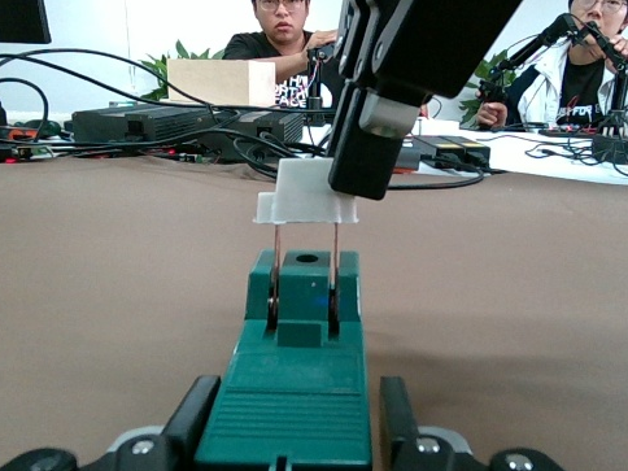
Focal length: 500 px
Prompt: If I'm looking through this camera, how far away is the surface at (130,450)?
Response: The camera is 11.6 centimeters from the surface at (130,450).

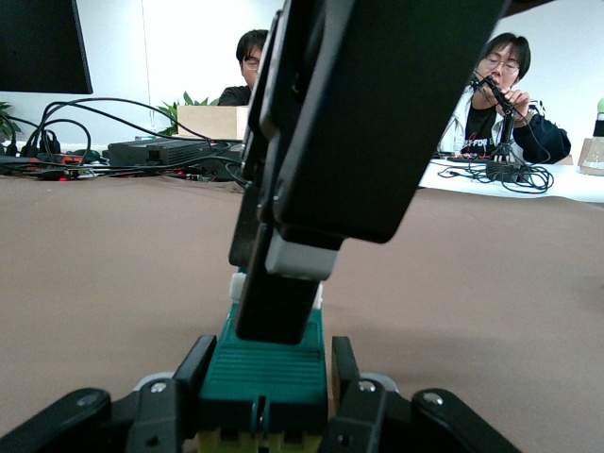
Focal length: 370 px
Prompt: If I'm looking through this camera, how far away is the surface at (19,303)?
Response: The camera is 22.7 centimeters from the surface at (19,303).

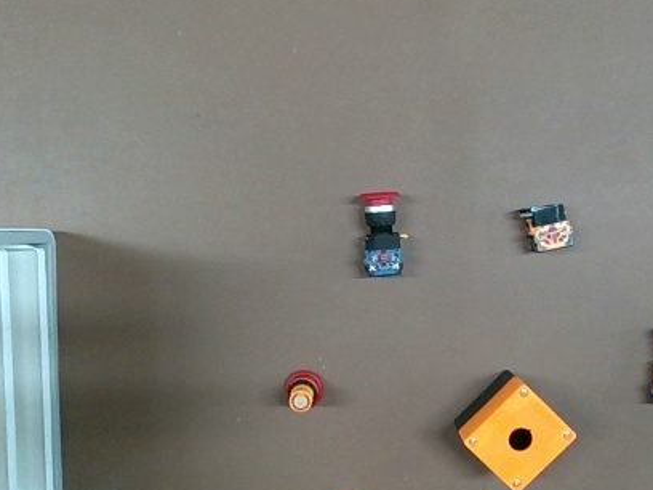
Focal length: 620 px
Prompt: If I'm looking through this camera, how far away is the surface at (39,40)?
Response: The camera is 61.4 centimeters from the surface at (39,40).

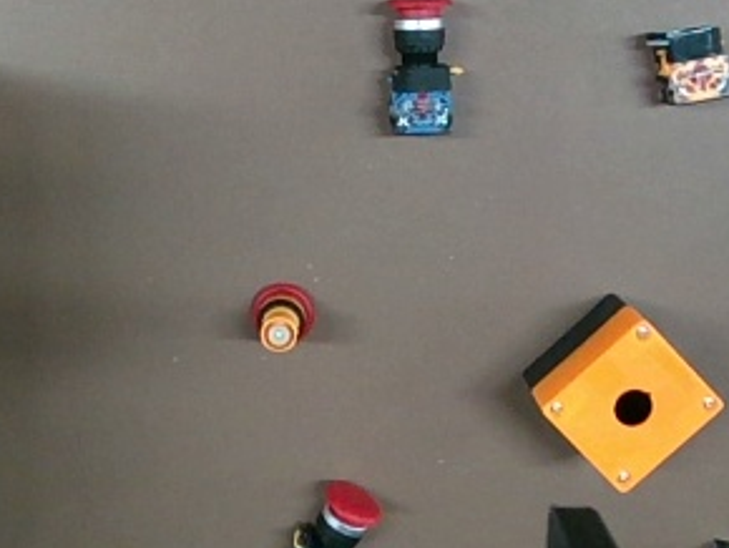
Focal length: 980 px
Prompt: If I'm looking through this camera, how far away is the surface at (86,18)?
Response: The camera is 55.8 centimeters from the surface at (86,18).

